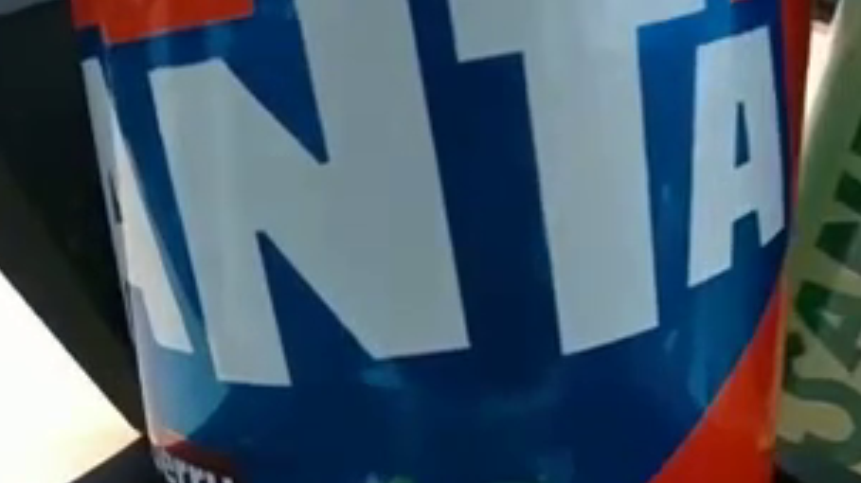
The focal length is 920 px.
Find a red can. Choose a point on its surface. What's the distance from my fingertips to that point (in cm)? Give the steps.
Where the fingertips would meet: pixel (471, 466), depth ≈ 10.9 cm
Red can: pixel (447, 362), depth ≈ 7.0 cm
Ahead = object depth - fingertip depth = 7.0 - 10.9 = -3.9 cm
Right of the fingertips ≈ -0.6 cm
Down from the fingertips ≈ -1.5 cm
Total distance = sqrt(ahead^2 + right^2 + down^2) = sqrt((-3.9)^2 + (-0.6)^2 + (-1.5)^2) = 4.2 cm
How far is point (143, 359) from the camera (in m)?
0.08
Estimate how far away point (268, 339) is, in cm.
7.2
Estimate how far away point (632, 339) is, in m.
0.07
